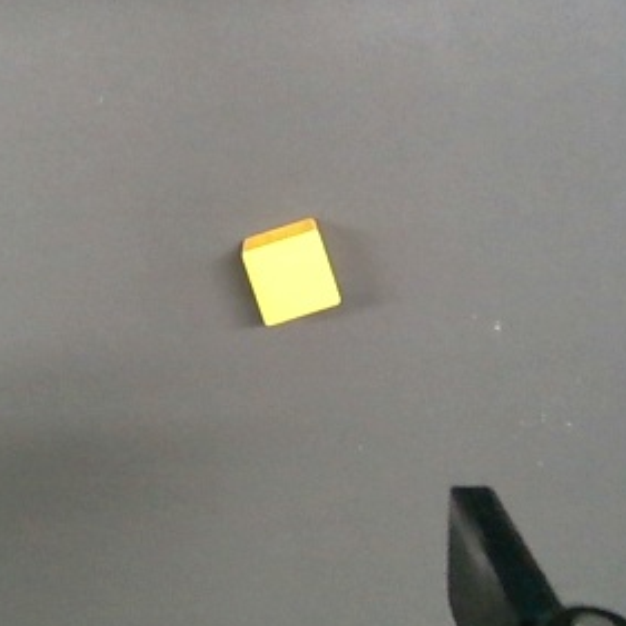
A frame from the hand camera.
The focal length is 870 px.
Operator: If I'm looking through this camera, how far away is the small bright yellow cube at [286, 259]? A rough figure will do.
Robot: 54 centimetres
Operator: Could a parallel gripper set to 10 centimetres close around the small bright yellow cube at [286, 259]?
Robot: Yep
